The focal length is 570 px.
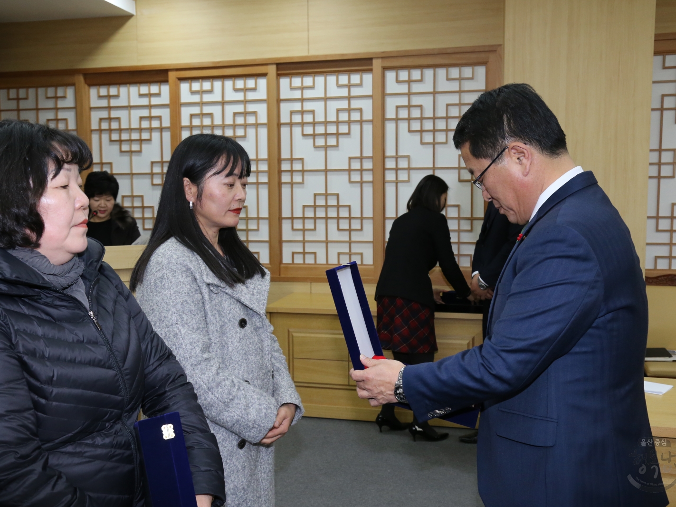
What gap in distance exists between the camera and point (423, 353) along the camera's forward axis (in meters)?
3.44

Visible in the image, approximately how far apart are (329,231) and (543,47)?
1952 millimetres

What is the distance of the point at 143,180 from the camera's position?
470 cm

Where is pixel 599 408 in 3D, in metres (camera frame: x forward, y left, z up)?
(1.14, -0.51, -0.30)

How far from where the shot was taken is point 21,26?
467 centimetres

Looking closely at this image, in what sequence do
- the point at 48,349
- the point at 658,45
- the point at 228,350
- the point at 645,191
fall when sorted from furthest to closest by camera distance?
the point at 658,45, the point at 645,191, the point at 228,350, the point at 48,349

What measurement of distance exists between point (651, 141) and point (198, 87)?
11.1ft

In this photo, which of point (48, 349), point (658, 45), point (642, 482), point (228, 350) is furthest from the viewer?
point (658, 45)

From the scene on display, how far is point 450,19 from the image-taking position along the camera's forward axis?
4.02 m

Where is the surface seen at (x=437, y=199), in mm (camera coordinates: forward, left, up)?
(3421, -589, 319)

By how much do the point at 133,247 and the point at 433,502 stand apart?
1.93 meters

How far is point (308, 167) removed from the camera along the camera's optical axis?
14.4ft

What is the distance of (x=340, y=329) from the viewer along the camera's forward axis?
370cm

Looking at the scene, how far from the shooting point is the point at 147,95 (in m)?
4.60

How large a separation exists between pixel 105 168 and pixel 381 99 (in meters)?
2.37

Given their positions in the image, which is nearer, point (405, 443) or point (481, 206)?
point (405, 443)

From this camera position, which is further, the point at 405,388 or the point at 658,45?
the point at 658,45

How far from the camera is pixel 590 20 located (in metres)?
3.15

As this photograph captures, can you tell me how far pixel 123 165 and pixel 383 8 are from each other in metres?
2.42

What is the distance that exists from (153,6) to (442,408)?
4250 millimetres

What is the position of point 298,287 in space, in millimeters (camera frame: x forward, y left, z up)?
(4435, 309, -265)

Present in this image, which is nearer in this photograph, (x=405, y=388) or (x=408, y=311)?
(x=405, y=388)

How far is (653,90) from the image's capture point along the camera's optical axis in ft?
13.6
